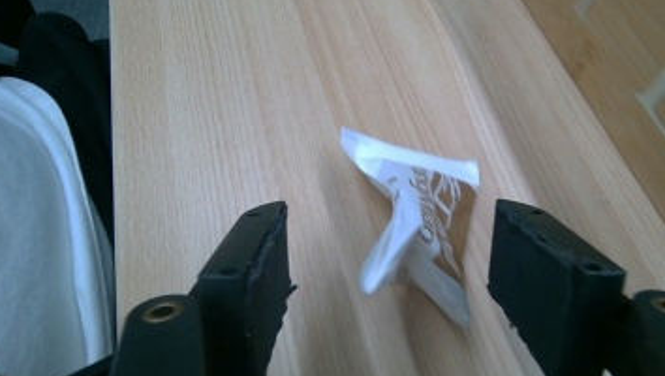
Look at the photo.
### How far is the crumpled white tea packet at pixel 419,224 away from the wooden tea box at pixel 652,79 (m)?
approx 0.090 m

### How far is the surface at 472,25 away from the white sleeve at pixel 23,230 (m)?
approx 0.199 m

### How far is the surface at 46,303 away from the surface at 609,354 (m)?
approx 0.179 m

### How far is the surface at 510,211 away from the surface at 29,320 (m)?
approx 0.163 m

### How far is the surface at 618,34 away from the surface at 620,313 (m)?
approx 0.107 m

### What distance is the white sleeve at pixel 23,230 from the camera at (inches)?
Estimated at 6.4 in.

